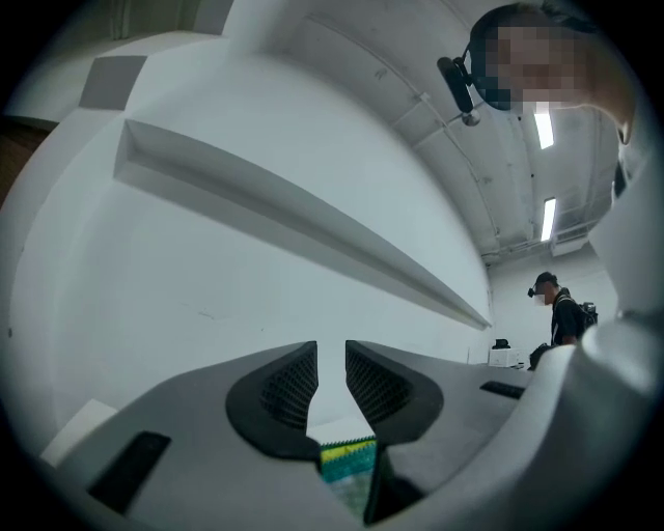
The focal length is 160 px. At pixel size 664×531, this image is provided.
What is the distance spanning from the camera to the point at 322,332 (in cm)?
55.7

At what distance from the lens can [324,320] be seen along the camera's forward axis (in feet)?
1.876

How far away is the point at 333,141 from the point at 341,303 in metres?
0.733

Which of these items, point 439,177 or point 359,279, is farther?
point 439,177

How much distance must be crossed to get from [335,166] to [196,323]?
729 mm

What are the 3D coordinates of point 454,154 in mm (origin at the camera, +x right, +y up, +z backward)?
(1470, 1320, -1323)

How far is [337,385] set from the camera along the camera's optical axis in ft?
1.747

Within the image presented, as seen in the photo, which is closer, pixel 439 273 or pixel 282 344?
pixel 282 344

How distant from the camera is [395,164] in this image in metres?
0.949

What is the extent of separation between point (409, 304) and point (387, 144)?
1180mm

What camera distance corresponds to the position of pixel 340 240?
696 millimetres

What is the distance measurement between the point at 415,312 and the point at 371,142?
3.727 feet

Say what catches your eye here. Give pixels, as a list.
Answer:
- pouch [348,457]

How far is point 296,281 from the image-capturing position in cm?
54.9

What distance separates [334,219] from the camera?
57.2cm

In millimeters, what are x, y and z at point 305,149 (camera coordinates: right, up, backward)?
(-93, 436, -508)

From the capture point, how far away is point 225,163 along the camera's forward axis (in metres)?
0.383

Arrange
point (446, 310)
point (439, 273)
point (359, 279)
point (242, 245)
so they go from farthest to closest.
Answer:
point (446, 310), point (439, 273), point (359, 279), point (242, 245)
